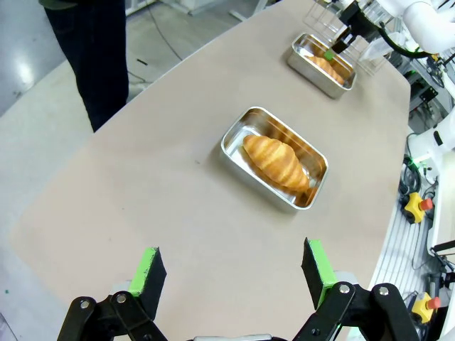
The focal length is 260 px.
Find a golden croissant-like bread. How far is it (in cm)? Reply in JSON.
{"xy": [272, 155], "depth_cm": 43.9}
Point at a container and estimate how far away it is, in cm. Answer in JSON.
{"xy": [257, 121], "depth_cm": 46.5}
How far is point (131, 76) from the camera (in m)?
1.506
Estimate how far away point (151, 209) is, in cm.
38.7
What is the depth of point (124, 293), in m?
0.094
